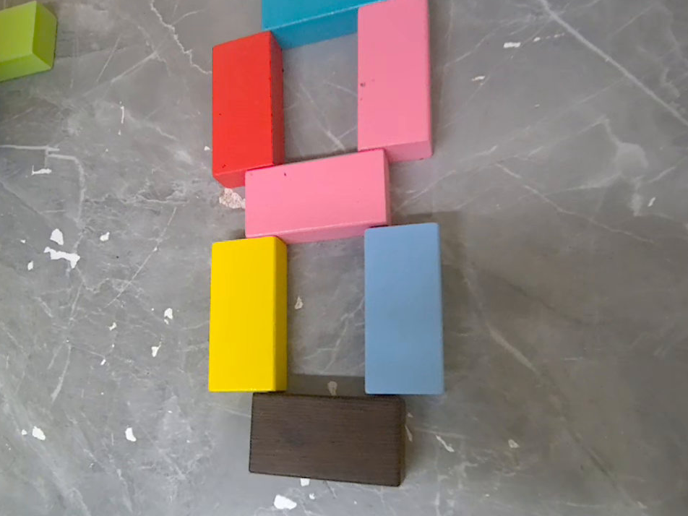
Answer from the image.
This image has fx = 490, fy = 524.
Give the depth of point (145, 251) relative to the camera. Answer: approx. 23.1 cm
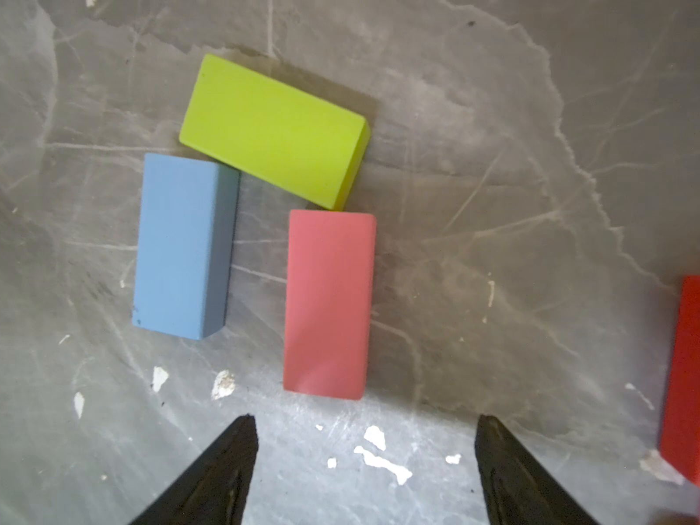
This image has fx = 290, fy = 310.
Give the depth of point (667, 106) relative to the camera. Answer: approx. 9.2 cm
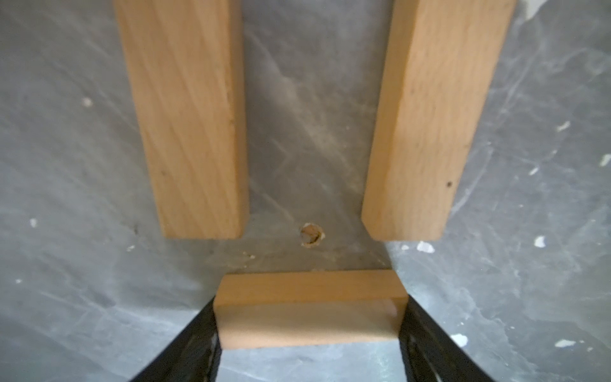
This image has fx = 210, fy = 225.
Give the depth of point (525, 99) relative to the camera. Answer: approx. 7.5 cm
